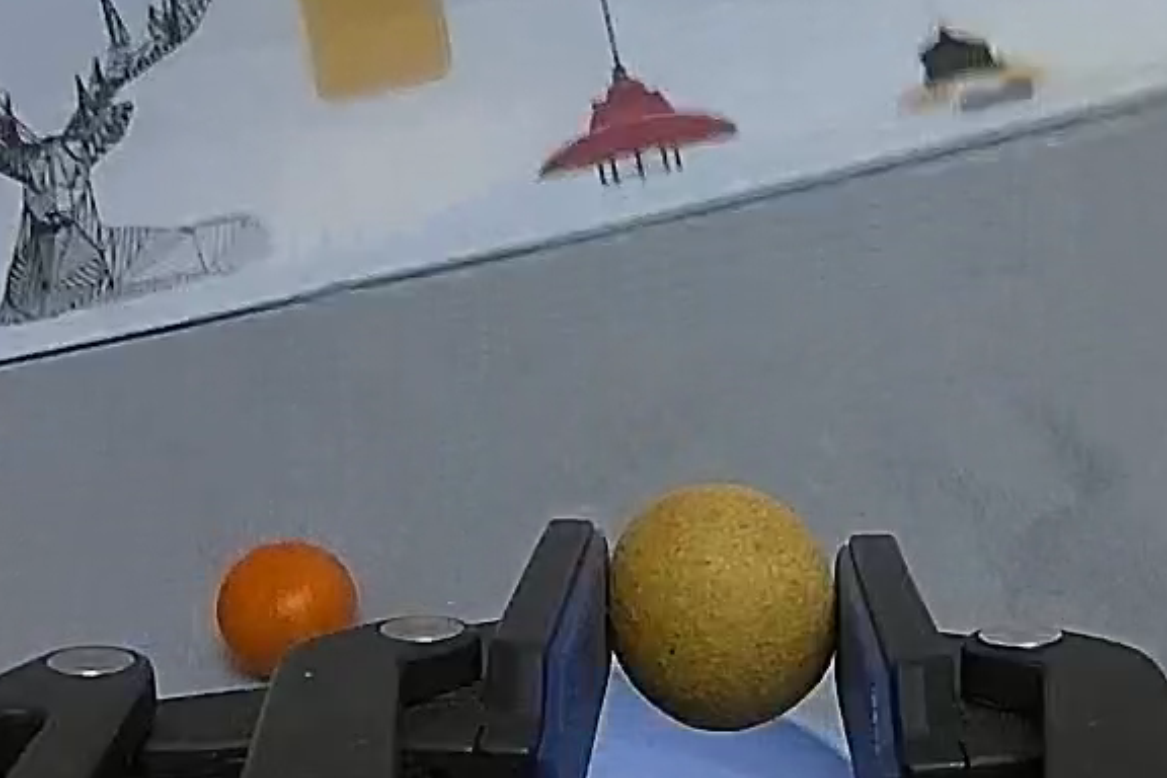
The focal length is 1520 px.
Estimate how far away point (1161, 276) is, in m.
0.464
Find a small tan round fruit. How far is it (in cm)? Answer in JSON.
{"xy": [720, 604], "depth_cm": 13.0}
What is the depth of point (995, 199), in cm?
52.5
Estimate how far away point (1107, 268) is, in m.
0.473
